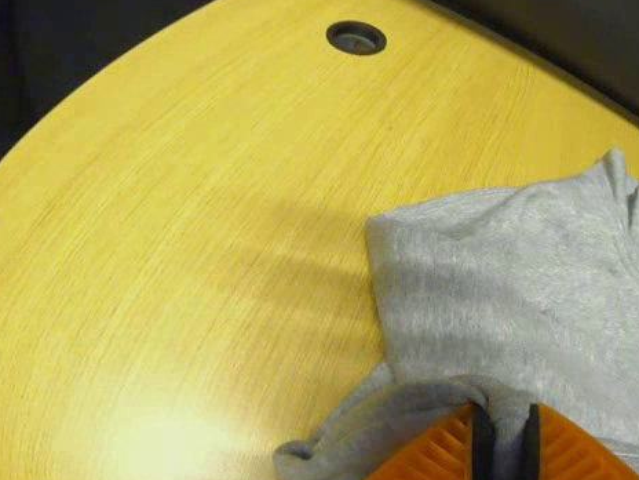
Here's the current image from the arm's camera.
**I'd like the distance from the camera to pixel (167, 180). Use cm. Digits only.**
26.7

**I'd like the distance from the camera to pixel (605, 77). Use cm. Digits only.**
33.0

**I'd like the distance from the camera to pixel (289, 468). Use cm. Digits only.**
17.3

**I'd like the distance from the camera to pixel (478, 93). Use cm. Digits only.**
35.1

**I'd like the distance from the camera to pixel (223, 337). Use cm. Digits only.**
22.5

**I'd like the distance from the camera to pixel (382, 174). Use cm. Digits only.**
29.0

